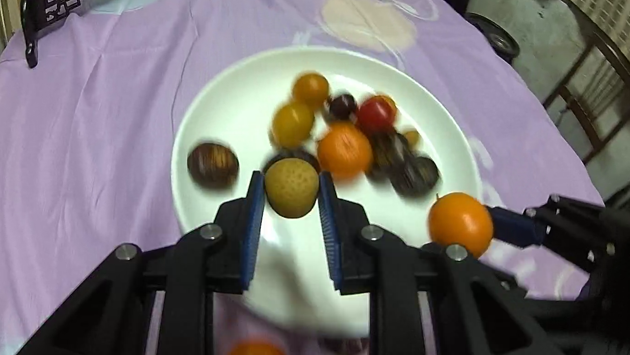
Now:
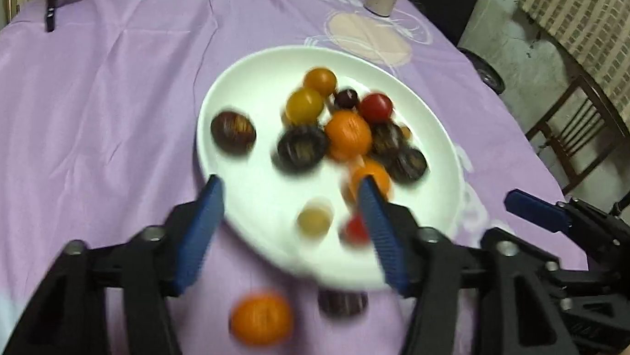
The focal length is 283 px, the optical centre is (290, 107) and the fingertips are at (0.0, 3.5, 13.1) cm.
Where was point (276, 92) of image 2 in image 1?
[262, 105]
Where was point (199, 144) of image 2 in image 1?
[174, 188]
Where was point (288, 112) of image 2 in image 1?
[275, 131]
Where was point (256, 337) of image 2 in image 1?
out of view
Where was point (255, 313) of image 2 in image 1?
out of view
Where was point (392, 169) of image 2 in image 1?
[399, 185]
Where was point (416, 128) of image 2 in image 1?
[424, 127]
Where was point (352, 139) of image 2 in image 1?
[348, 158]
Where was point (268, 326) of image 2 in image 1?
out of view
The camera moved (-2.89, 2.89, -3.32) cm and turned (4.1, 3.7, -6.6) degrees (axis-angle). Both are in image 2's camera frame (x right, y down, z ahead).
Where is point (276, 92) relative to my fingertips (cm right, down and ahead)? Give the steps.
Same point in image 1: (262, 105)
Lens distortion: small
Corrected for the turn = (262, 105) rotated by (-4.1, -3.7, 6.6) degrees = (243, 121)
Disparity in x = 243 - 276 = -33 px
Pixels from centre = 243 - 290 = -47 px
Depth = (focal length · move right - pixels from centre · move ahead) / disparity = (283 · (-2.89) - (-47) · (-3.32)) / (-33) = (-817.87 - 156.04) / (-33) = -973.91 / (-33) = 29.5 cm
Right of the camera = (x - centre x) · depth / focal length = (276 - 290) · 29.5 / 283 = -1.5 cm
Down from the camera = (y - centre y) · depth / focal length = (92 - 107) · 29.5 / 283 = -1.6 cm
From the fingertips = (right, down, depth) - fingertips = (-1.5, -1.6, 29.5) - (0.0, 3.5, 13.1) = (-1.5, -5.1, 16.4) cm
Would the fingertips close on that exact spot? no
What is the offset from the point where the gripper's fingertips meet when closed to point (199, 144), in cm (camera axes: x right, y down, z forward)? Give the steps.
Same point in image 1: (174, 188)
Lens distortion: too large to triangulate
Depth by eye ≈ 19.6 cm
Right of the camera ≈ -6.5 cm
Down from the camera ≈ 2.7 cm
From the fingertips = (right, down, depth) - fingertips = (-6.5, 2.7, 19.6) - (0.0, 3.5, 13.1) = (-6.5, -0.8, 6.5) cm
Would the fingertips close on that exact spot? no
